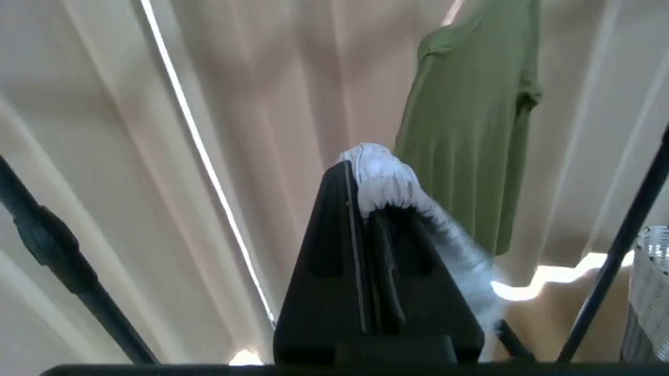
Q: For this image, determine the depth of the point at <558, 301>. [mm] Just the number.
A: 1017
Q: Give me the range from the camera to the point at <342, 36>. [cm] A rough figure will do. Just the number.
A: 48
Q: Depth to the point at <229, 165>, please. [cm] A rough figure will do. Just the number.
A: 55
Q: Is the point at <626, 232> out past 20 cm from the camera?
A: yes
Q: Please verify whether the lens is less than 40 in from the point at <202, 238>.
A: yes
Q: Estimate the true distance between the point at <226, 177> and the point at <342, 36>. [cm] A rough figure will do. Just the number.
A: 28
